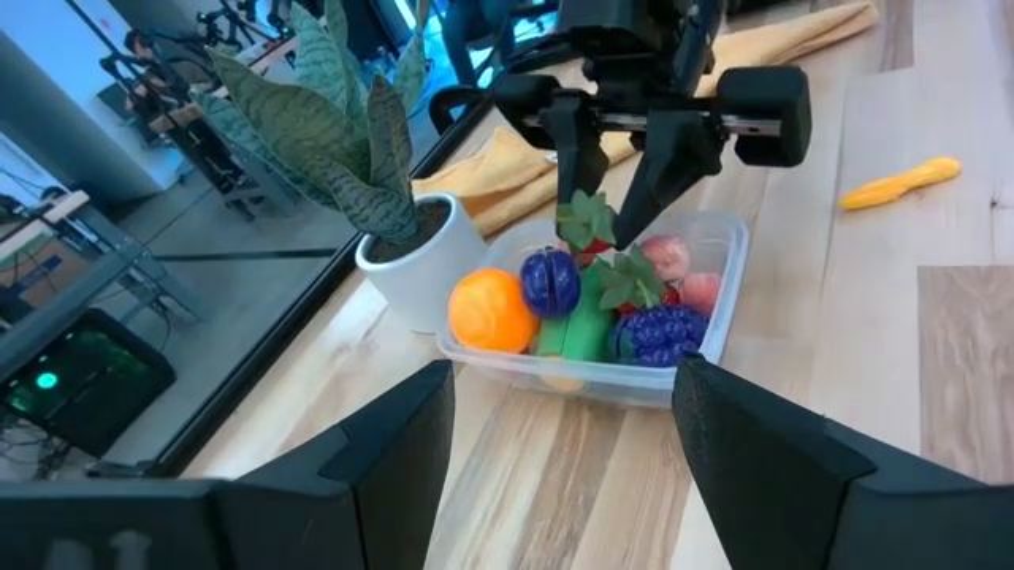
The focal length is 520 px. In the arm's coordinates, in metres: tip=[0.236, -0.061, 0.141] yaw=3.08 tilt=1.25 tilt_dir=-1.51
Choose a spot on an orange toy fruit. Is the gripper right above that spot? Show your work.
Orange toy fruit: pixel (495, 323)
Spot straight below the gripper: below the picture
Offset right in the picture ≈ -0.063 m
Offset up in the picture ≈ 0.144 m
Picture right, in the arm's axes = (cos(yaw), sin(yaw)) = (cos(3.08), sin(3.08)) = (-0.998, 0.062)
Picture up, in the arm's axes = (-sin(yaw), cos(yaw)) = (-0.062, -0.998)
Move = offset right · picture right + offset up · picture up = -0.063 · (-0.998, 0.062) + 0.144 · (-0.062, -0.998) = (0.054, -0.148) m
Target = tip + move = (0.236, -0.061) + (0.054, -0.148) = (0.290, -0.209) m
Distance to move = √(0.054² + (-0.148)²) = 0.158 m
Lined up (within 0.02 m)? 0.158 ≥ 0.02, so no
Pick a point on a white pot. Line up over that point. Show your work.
White pot: pixel (417, 279)
Spot straight below the gripper: below the picture
Offset right in the picture ≈ -0.131 m
Offset up in the picture ≈ 0.227 m
Picture right, in the arm's axes = (cos(yaw), sin(yaw)) = (cos(3.08), sin(3.08)) = (-0.998, 0.062)
Picture up, in the arm's axes = (-sin(yaw), cos(yaw)) = (-0.062, -0.998)
Move = offset right · picture right + offset up · picture up = -0.131 · (-0.998, 0.062) + 0.227 · (-0.062, -0.998) = (0.117, -0.235) m
Target = tip + move = (0.236, -0.061) + (0.117, -0.235) = (0.353, -0.296) m
Distance to move = √(0.117² + (-0.235)²) = 0.263 m
Already lined up (within 0.02 m)? 0.263 ≥ 0.02, so no
